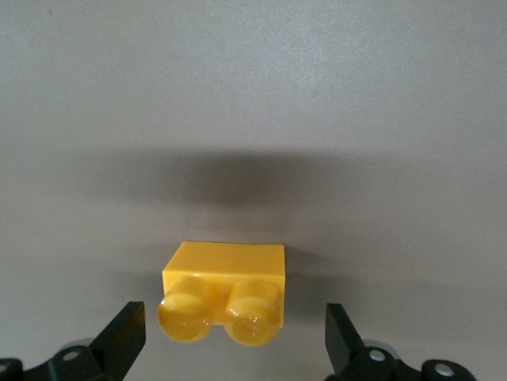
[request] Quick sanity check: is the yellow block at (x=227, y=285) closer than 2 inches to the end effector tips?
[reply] yep
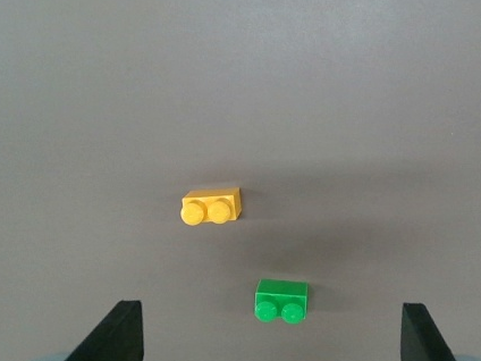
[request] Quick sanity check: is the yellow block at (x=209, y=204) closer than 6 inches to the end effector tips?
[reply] nope
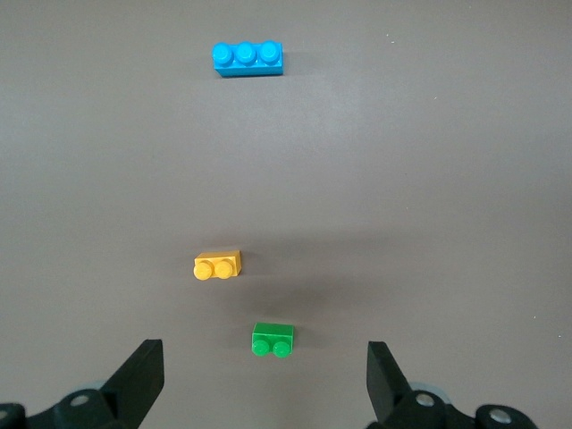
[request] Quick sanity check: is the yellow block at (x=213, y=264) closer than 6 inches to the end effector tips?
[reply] nope
